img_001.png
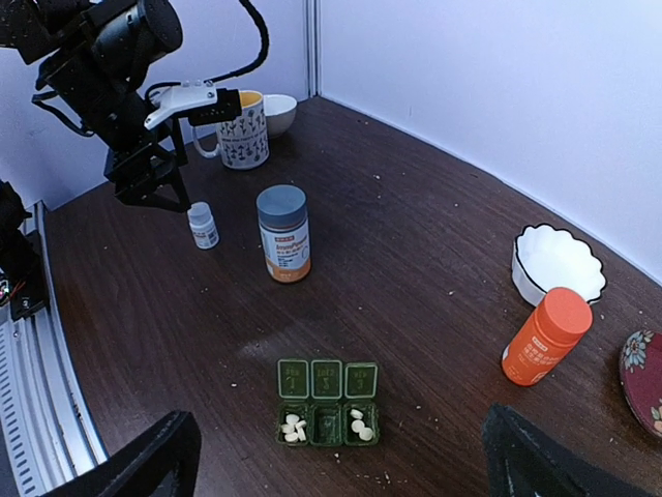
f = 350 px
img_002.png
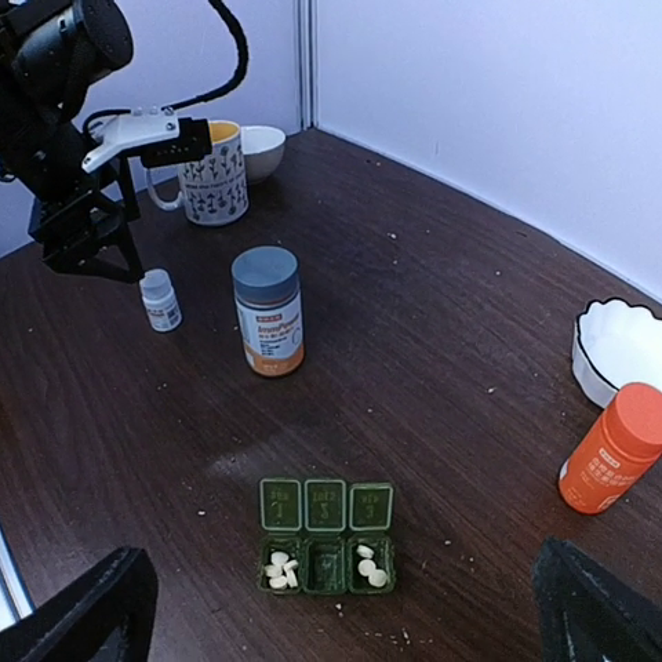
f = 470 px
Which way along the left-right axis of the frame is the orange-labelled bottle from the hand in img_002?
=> Right
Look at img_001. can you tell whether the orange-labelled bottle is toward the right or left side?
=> Right
